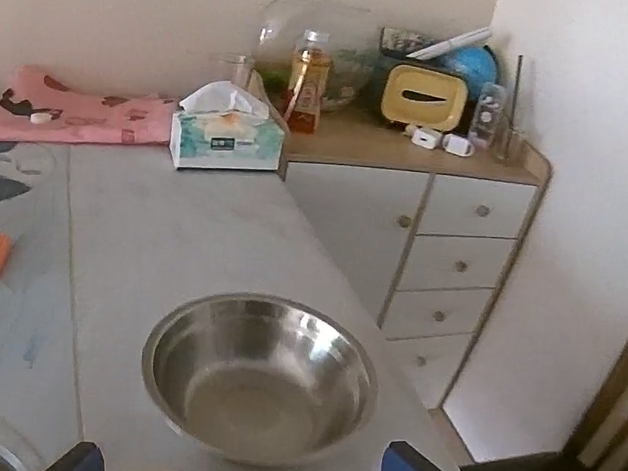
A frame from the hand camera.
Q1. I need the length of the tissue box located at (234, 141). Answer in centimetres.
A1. 16.9cm

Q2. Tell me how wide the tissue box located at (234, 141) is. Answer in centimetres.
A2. 8.7cm

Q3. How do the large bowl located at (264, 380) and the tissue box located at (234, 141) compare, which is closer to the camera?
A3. The large bowl

